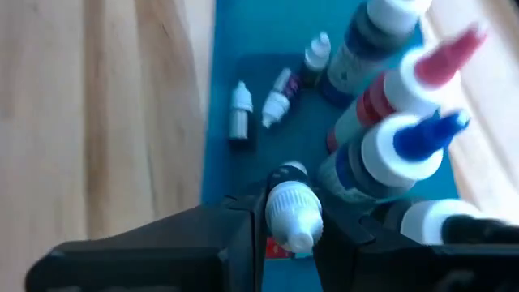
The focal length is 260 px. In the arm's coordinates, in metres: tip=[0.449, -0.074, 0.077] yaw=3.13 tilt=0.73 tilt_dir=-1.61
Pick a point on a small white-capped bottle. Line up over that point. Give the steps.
Small white-capped bottle: at (293, 208)
Going straight down, the gripper lands at: (289, 192)
Error right in the image ≈ -0.003 m
Error up in the image ≈ -0.011 m
Image right, in the arm's axes = (cos(yaw), sin(yaw)) = (cos(3.13), sin(3.13)) = (-1.000, 0.012)
Image up, in the arm's axes = (-sin(yaw), cos(yaw)) = (-0.012, -1.000)
Move = error right × image right + error up × image up = -0.003 × (-1.000, 0.012) + (-0.011) × (-0.012, -1.000) = (0.003, 0.011) m
New position = tip + move = (0.449, -0.074) + (0.003, 0.011) = (0.452, -0.063) m
Length of the move = √(0.003² + 0.011²) = 0.011 m
Already lined up (within 0.02 m)? 0.011 < 0.02, so yes
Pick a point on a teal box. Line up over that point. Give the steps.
Teal box: at (242, 49)
Going straight down, the gripper lands at: (289, 192)
Error right in the image ≈ -0.028 m
Error up in the image ≈ 0.136 m
Image right, in the arm's axes = (cos(yaw), sin(yaw)) = (cos(3.13), sin(3.13)) = (-1.000, 0.012)
Image up, in the arm's axes = (-sin(yaw), cos(yaw)) = (-0.012, -1.000)
Move = error right × image right + error up × image up = -0.028 × (-1.000, 0.012) + 0.136 × (-0.012, -1.000) = (0.026, -0.136) m
New position = tip + move = (0.449, -0.074) + (0.026, -0.136) = (0.475, -0.210) m
Length of the move = √(0.026² + (-0.136)²) = 0.138 m
Already lined up (within 0.02 m)? 0.138 ≥ 0.02, so no
